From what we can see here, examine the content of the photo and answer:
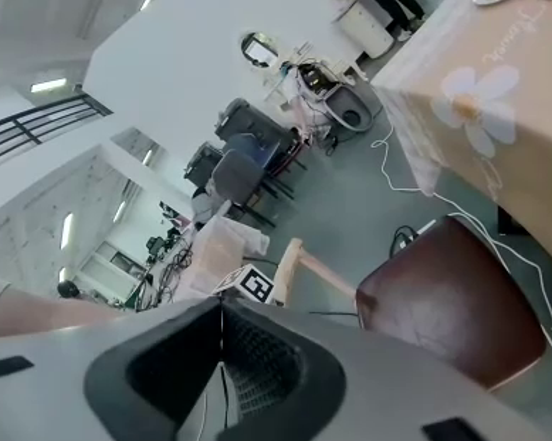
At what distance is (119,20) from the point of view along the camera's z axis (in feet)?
9.467

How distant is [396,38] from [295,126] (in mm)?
1795

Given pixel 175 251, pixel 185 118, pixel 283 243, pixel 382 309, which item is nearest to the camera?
pixel 382 309

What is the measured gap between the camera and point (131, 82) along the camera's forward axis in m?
2.464

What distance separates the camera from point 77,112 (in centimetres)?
233.6

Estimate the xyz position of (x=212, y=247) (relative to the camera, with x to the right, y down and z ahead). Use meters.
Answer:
(-0.363, 0.162, 1.202)

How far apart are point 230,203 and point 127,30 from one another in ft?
10.294

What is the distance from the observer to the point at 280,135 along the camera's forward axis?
2.589 meters

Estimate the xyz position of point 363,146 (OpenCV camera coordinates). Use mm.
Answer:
(742, -584, 1702)

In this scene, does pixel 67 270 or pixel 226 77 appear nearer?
pixel 226 77

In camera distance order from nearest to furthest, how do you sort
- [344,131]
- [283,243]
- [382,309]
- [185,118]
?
1. [382,309]
2. [283,243]
3. [344,131]
4. [185,118]

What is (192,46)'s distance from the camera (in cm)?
225.8

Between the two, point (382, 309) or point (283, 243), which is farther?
point (283, 243)

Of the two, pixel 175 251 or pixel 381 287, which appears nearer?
pixel 381 287

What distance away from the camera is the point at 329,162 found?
6.587 feet

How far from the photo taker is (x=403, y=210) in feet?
3.668

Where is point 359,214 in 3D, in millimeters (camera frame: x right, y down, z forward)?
(530, -29, 1366)

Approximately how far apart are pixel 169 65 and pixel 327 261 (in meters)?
3.277

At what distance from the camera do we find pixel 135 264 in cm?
469.7

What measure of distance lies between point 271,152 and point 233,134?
0.688 meters

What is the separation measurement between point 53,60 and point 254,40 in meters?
4.090

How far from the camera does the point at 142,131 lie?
10.000ft

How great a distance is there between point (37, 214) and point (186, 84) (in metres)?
3.049
